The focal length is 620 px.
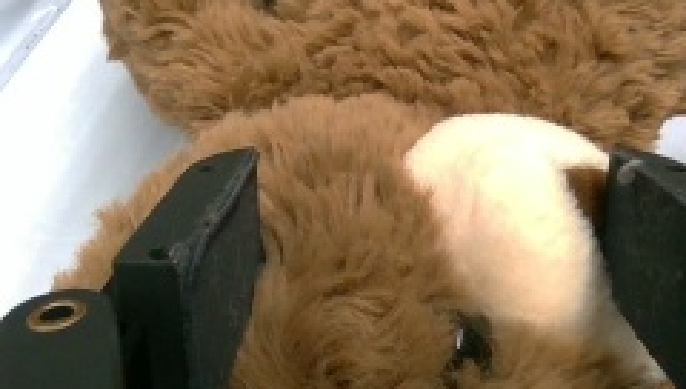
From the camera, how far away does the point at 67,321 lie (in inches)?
2.65

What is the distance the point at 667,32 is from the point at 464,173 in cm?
8.7

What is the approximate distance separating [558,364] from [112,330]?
6.6cm

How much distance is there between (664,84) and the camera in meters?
0.163

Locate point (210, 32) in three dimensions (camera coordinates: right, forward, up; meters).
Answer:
(-0.036, 0.170, 0.045)

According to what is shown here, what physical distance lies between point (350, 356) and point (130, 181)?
162mm

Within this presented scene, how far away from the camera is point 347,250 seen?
11.3 cm

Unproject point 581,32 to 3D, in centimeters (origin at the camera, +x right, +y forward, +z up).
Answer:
(6.3, 15.9, 4.3)

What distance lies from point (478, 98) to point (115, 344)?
118 mm

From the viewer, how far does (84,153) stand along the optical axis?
9.76 inches

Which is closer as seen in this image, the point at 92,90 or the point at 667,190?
the point at 667,190

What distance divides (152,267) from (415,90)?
0.104 meters

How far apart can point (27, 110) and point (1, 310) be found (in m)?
0.090

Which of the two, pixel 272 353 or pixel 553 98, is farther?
pixel 553 98

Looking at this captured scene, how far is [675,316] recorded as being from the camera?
3.18 inches

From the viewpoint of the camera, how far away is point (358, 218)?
0.384 feet

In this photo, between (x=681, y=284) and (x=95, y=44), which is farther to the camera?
(x=95, y=44)

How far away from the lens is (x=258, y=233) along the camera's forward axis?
0.111 m

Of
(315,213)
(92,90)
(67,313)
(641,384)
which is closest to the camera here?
(67,313)

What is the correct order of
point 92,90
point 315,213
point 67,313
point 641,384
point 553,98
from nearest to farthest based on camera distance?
point 67,313 → point 641,384 → point 315,213 → point 553,98 → point 92,90

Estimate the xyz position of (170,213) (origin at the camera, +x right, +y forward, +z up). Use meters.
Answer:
(-0.023, 0.084, -0.002)

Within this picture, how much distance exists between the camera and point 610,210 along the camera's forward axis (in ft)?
0.340

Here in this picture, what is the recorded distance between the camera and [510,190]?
4.30 inches
